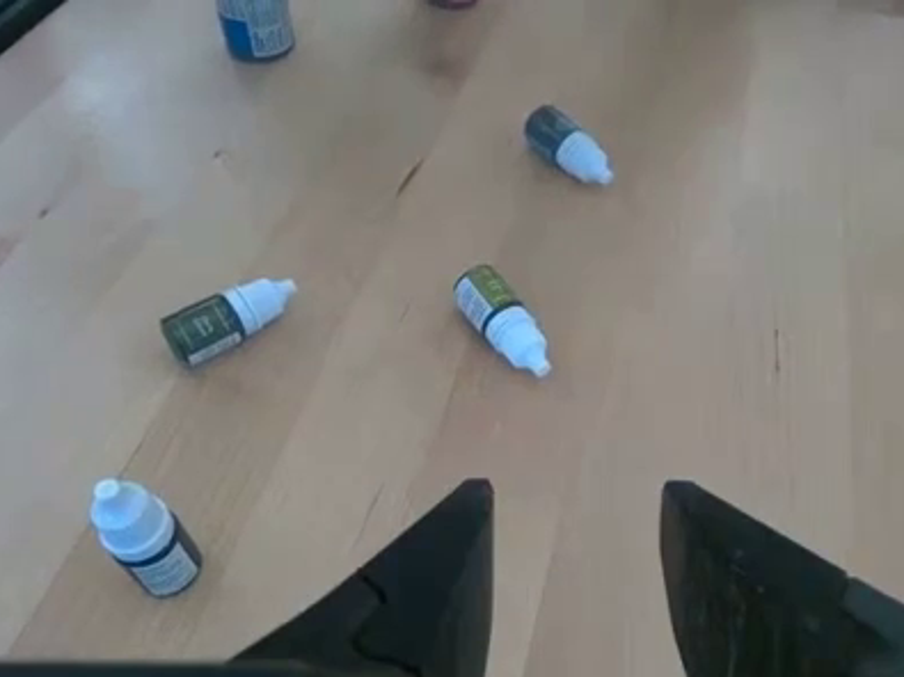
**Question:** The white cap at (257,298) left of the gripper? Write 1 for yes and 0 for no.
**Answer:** 1

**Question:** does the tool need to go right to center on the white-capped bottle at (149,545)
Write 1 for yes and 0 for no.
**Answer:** 0

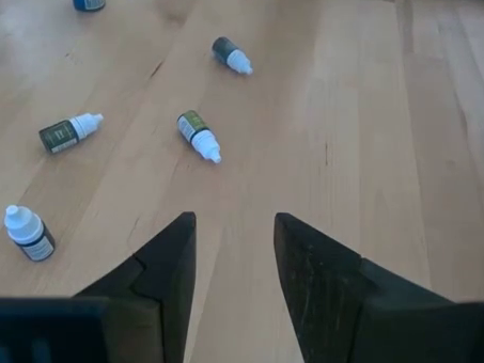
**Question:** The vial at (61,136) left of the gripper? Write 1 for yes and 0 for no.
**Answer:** 1

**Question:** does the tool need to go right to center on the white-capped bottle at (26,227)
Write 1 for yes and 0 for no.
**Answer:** 0

